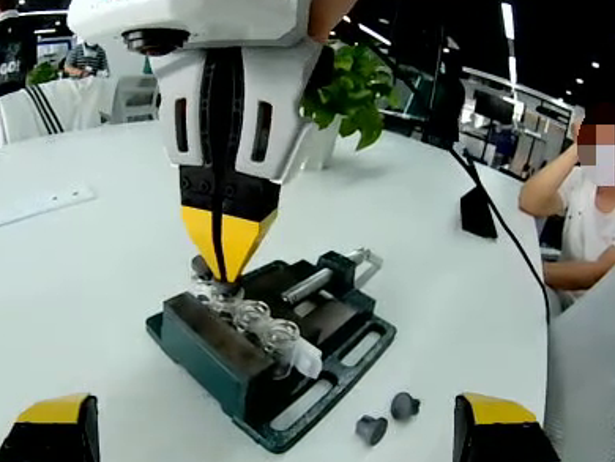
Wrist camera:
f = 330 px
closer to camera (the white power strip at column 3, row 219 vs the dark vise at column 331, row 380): dark vise
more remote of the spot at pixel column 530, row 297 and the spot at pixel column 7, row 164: spot at pixel column 7, row 164
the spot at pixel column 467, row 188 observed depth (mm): 903
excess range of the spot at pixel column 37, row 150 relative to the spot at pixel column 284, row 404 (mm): 423
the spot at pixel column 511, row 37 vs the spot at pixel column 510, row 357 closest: spot at pixel column 510, row 357
